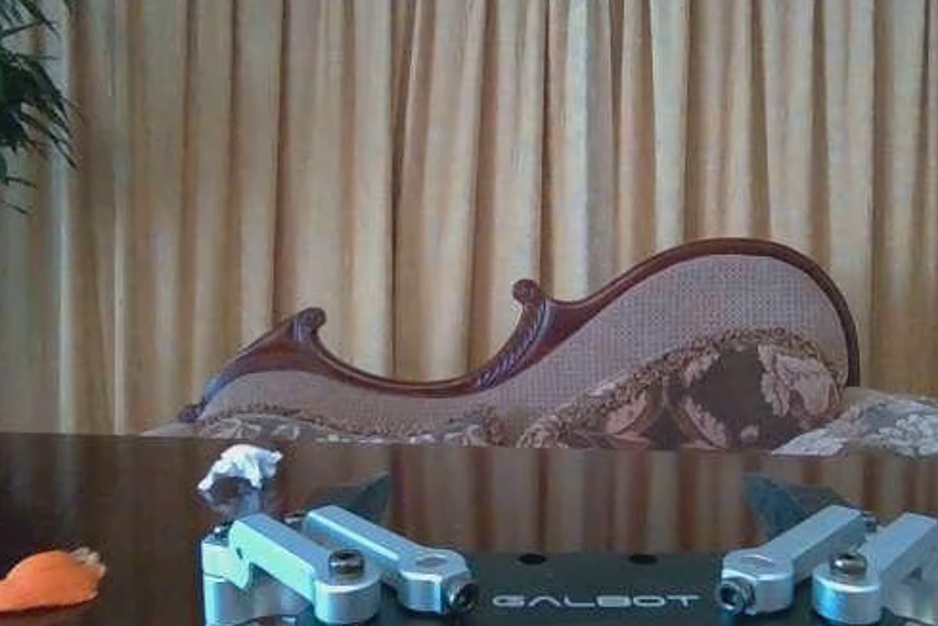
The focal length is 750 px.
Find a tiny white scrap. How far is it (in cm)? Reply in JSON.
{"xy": [242, 466], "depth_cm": 55.7}
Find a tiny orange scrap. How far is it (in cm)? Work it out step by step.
Position in the image: (29, 581)
Endpoints: (24, 557), (32, 610)
Size in the image = sqrt((32 - 24)**2 + (610 - 557)**2) = 54 px
Real size ~ 2.6 cm
Depth = focal length * real size / size in the image = 750 * 2.6 / 54 = 36.1 cm
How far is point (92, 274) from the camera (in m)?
2.510
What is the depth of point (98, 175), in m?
2.488
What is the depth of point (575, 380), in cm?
181.3
